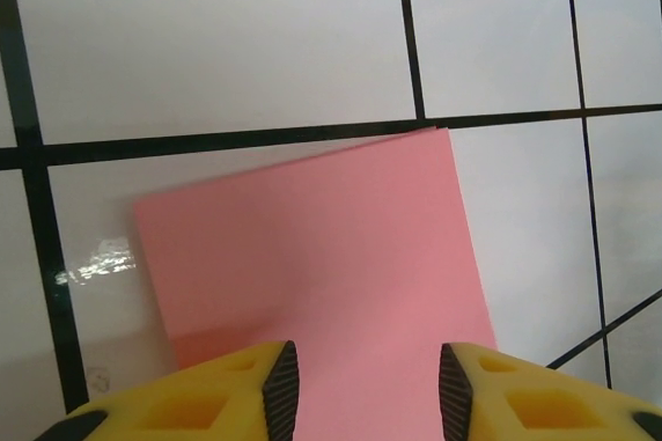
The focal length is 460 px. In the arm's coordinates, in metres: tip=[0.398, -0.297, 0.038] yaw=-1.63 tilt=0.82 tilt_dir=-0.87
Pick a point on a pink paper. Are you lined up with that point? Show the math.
Pink paper: at (337, 254)
Where the gripper would land if lowered straight down: (300, 336)
Gap right in the image ≈ 0.011 m
Gap up in the image ≈ 0.021 m
Image right, in the arm's axes = (cos(yaw), sin(yaw)) = (cos(-1.63), sin(-1.63)) = (-0.059, -0.998)
Image up, in the arm's axes = (-sin(yaw), cos(yaw)) = (0.998, -0.059)
Move = gap right · image right + gap up · image up = 0.011 · (-0.059, -0.998) + 0.021 · (0.998, -0.059) = (0.020, -0.012) m
Goal = tip + move = (0.398, -0.297) + (0.020, -0.012) = (0.418, -0.309) m
Distance to move = √(0.020² + (-0.012)²) = 0.023 m
Lined up (within 0.02 m)? 0.023 ≥ 0.02, so no
